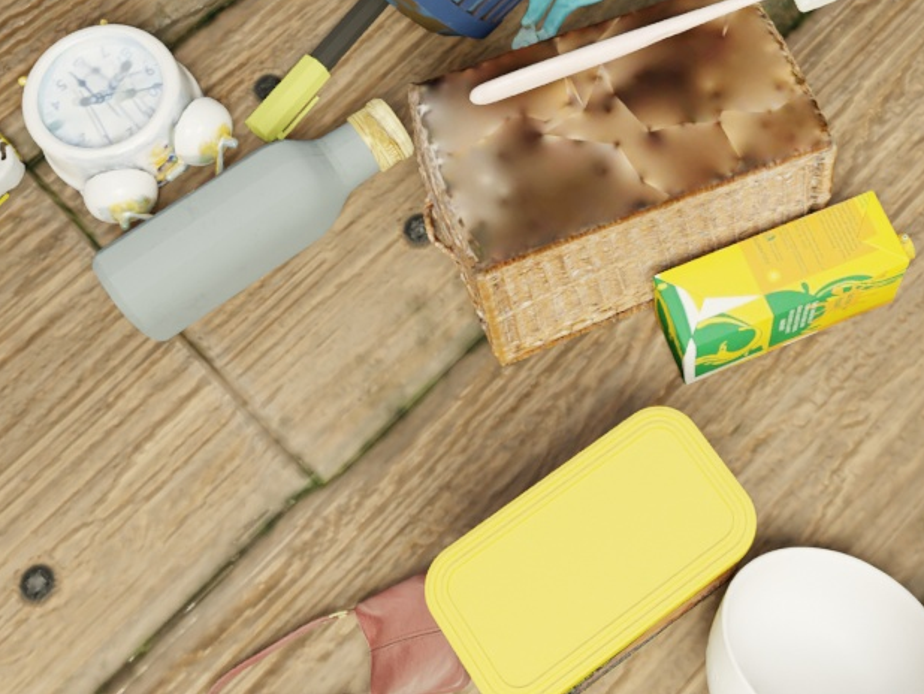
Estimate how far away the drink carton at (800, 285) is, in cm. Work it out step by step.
Edge pixels: (664, 333), (909, 237)
Actual size ≈ 12.9 cm
Size in the image = √((909 - 664)² + (333 - 237)²) = 263 px
Focal length ≈ 1370 px
Depth = focal length × actual size / size in the image = 1370 × 12.9 / 263 = 67.2 cm
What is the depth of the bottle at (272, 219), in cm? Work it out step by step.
Edge pixels: (115, 304), (400, 120)
Actual size ≈ 17.2 cm
Size in the image = √((400 - 115)² + (304 - 120)²) = 339 px
Depth = focal length × actual size / size in the image = 1370 × 17.2 / 339 = 69.5 cm
